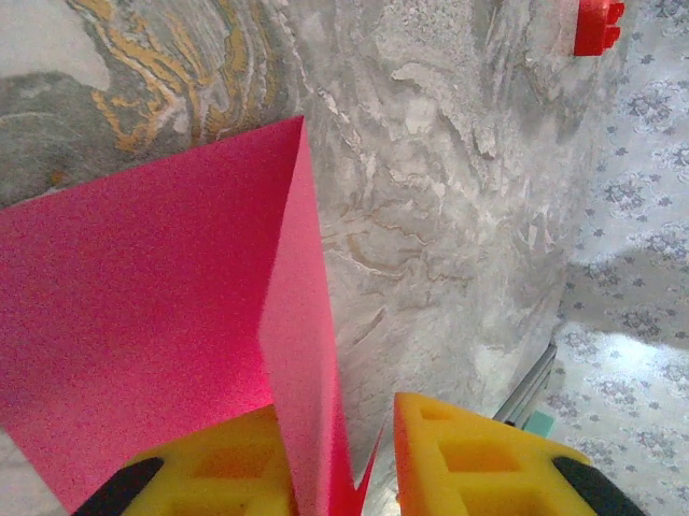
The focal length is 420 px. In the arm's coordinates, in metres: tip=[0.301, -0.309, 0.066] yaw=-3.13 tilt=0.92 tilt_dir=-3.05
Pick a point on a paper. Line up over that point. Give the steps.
Paper: pixel (166, 312)
Going straight down, the gripper lands at: (227, 346)
Error right in the image ≈ -0.015 m
Error up in the image ≈ 0.017 m
Image right, in the arm's axes = (cos(yaw), sin(yaw)) = (cos(-3.13), sin(-3.13)) = (-1.000, -0.012)
Image up, in the arm's axes = (-sin(yaw), cos(yaw)) = (0.012, -1.000)
Move = error right × image right + error up × image up = -0.015 × (-1.000, -0.012) + 0.017 × (0.012, -1.000) = (0.015, -0.017) m
New position = tip + move = (0.301, -0.309) + (0.015, -0.017) = (0.316, -0.326) m
Length of the move = √(0.015² + (-0.017)²) = 0.023 m
Already lined up (within 0.02 m)? 0.023 ≥ 0.02, so no
